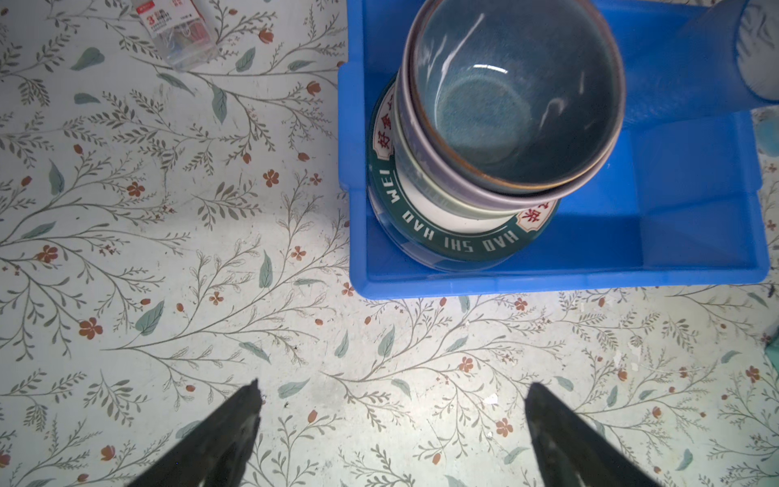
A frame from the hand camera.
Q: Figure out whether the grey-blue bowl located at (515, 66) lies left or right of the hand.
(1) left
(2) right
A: 2
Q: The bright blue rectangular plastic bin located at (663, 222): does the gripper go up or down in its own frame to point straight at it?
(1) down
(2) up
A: 1
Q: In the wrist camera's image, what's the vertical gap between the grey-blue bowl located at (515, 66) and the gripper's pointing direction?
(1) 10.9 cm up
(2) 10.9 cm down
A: 1
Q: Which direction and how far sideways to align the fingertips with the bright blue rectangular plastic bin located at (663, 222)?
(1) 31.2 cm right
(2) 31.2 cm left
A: 1
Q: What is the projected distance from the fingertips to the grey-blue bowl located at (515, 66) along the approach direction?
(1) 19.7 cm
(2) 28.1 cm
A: 1
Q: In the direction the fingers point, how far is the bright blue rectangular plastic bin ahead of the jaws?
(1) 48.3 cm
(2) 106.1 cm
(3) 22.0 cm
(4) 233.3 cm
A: 3
